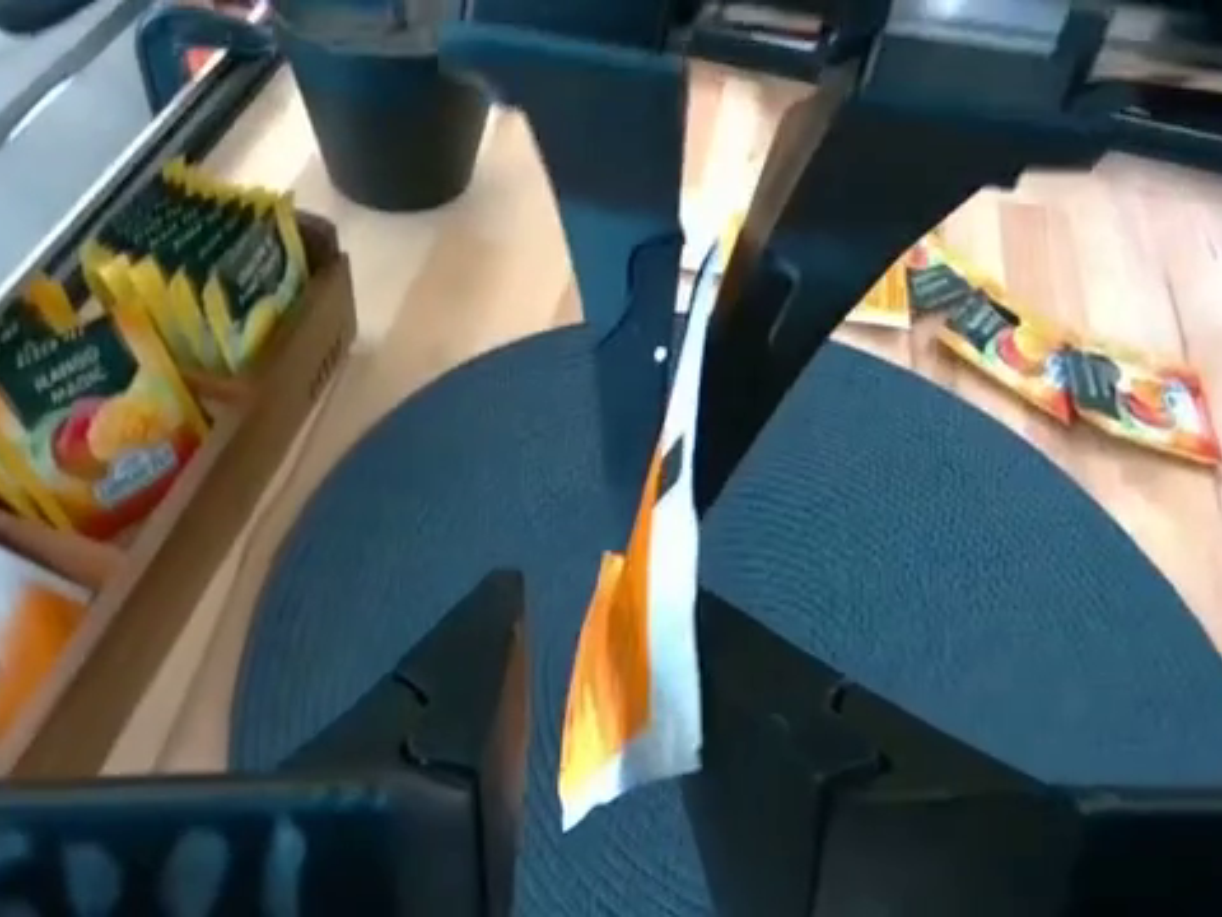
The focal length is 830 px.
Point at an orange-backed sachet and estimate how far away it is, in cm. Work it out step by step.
Location: (1139, 393)
Opposite edges: (1067, 378), (1209, 418)
Size in the image = sqrt((1209 - 1067)^2 + (418 - 378)^2) = 148 px
Actual size: about 7.2 cm
Depth = focal length * actual size / size in the image = 830 * 7.2 / 148 = 40.4 cm
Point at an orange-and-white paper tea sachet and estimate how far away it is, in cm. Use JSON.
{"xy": [630, 747], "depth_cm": 9.1}
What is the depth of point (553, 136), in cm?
10.0
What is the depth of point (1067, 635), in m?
0.327
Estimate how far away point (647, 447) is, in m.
0.127
